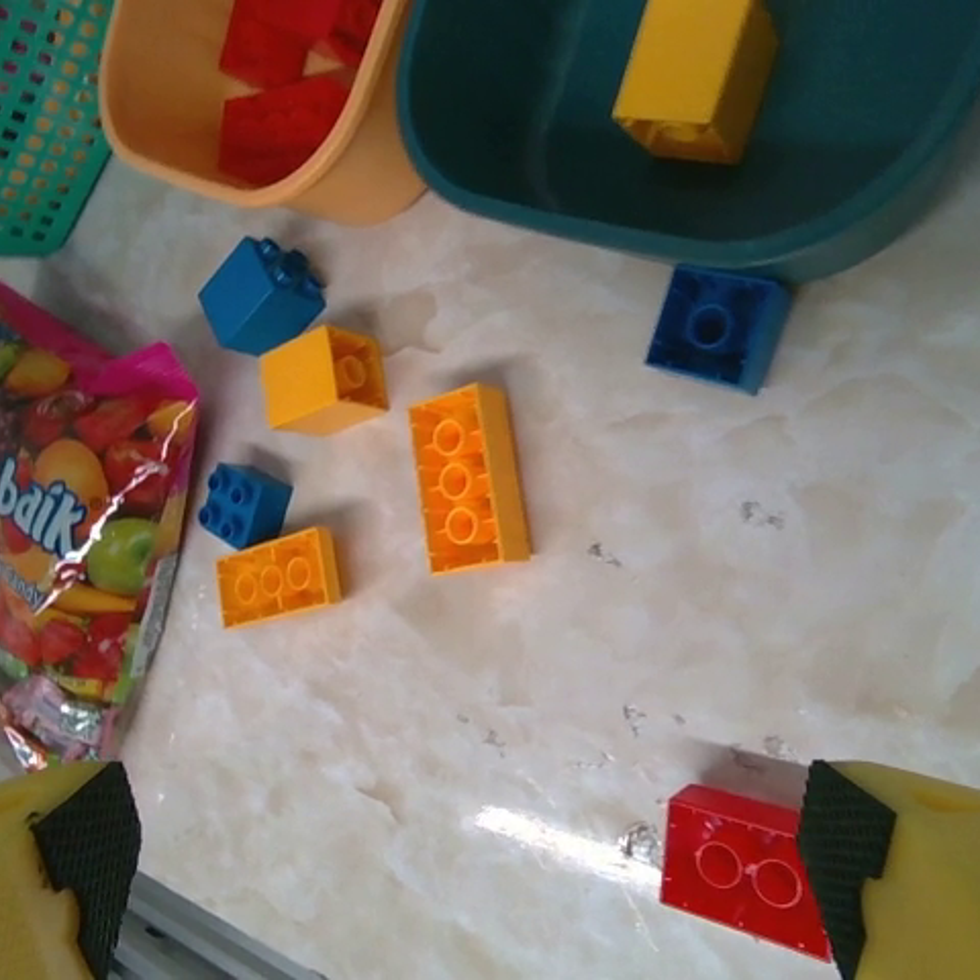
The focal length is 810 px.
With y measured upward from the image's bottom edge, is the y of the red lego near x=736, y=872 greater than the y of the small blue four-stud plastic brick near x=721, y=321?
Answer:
No
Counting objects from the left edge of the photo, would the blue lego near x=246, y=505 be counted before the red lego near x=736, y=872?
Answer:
Yes
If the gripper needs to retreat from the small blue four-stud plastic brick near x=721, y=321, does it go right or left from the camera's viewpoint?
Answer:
Left
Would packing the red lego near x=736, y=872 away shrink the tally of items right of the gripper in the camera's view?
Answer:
Yes
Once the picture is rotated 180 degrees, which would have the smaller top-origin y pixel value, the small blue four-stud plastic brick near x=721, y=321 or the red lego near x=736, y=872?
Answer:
The red lego
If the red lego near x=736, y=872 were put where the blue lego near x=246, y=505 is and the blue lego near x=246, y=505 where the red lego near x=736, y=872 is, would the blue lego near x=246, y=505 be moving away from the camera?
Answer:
No
